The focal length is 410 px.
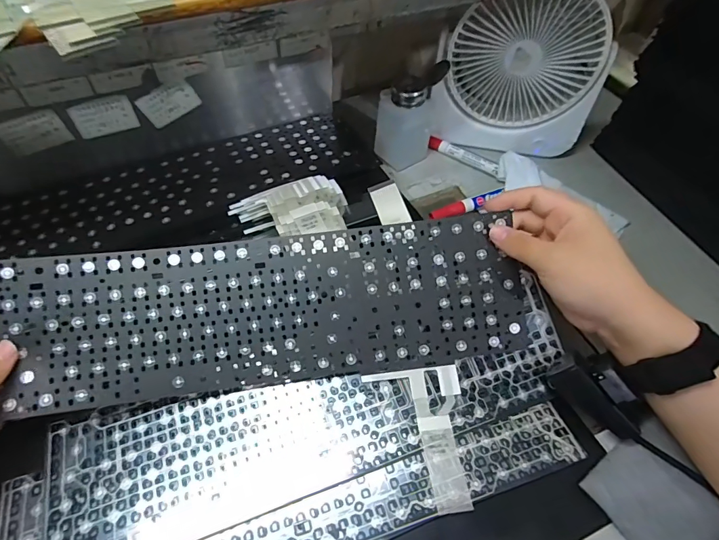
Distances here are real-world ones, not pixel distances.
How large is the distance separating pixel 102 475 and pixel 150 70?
1.252 ft

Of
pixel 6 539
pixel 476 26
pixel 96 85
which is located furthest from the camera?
pixel 476 26

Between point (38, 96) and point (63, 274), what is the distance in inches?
7.92

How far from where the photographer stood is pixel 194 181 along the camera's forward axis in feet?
1.496

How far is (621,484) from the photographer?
31.7 centimetres

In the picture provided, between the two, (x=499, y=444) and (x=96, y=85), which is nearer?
(x=499, y=444)

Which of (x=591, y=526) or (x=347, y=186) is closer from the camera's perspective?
(x=591, y=526)

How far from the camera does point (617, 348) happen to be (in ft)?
1.074

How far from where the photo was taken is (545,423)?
1.136 feet

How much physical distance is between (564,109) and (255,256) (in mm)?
414

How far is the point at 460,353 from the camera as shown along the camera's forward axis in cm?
35.9

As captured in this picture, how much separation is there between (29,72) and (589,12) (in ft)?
1.602

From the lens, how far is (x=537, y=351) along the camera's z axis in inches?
14.37

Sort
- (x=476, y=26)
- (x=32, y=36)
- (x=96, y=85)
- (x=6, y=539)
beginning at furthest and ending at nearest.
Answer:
(x=476, y=26) > (x=96, y=85) > (x=6, y=539) > (x=32, y=36)

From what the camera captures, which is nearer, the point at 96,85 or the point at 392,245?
the point at 392,245

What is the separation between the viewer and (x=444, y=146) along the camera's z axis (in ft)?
1.828

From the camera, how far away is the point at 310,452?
1.049ft

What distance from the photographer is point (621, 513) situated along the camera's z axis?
30.8 centimetres

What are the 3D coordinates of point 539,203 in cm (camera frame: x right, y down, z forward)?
(15.0, -5.6, 35.1)

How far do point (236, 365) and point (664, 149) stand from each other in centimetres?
50.4

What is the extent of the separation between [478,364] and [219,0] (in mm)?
334

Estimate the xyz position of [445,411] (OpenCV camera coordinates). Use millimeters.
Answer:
(71, 117, 343)

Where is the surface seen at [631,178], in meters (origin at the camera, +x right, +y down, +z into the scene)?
(0.344, -0.116, 0.537)
